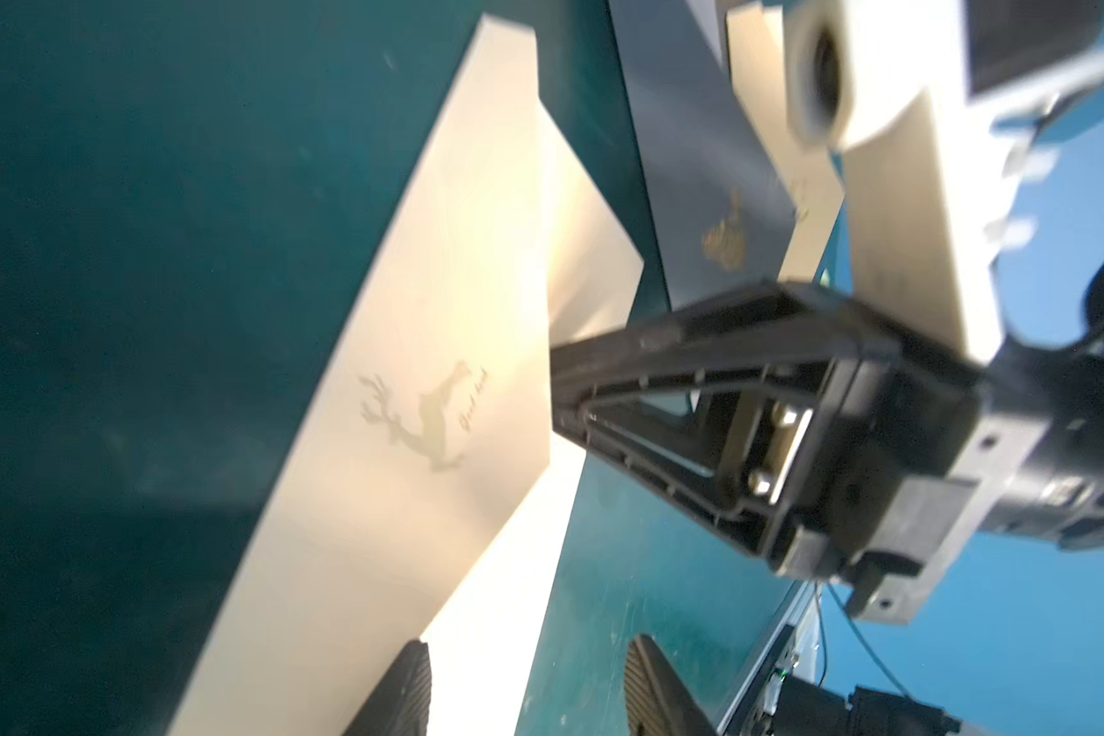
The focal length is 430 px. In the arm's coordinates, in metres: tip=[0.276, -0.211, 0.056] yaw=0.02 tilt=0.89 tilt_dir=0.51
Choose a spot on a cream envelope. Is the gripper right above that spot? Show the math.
Cream envelope: pixel (416, 460)
Where the gripper would land: (415, 570)
Gap right in the picture ~ 0.001 m
Gap up in the picture ~ 0.030 m
Picture right, in the arm's axes = (cos(yaw), sin(yaw)) = (cos(0.02), sin(0.02)) = (1.000, 0.020)
Picture up, in the arm's axes = (-sin(yaw), cos(yaw)) = (-0.020, 1.000)
Move = gap right * picture right + gap up * picture up = 0.001 * (1.000, 0.020) + 0.030 * (-0.020, 1.000) = (0.000, 0.030) m
New position = tip + move = (0.276, -0.211) + (0.000, 0.030) = (0.276, -0.181) m
Length of the move = sqrt(0.000**2 + 0.030**2) = 0.030 m
Lined up (within 0.02 m)? 0.030 >= 0.02, so no
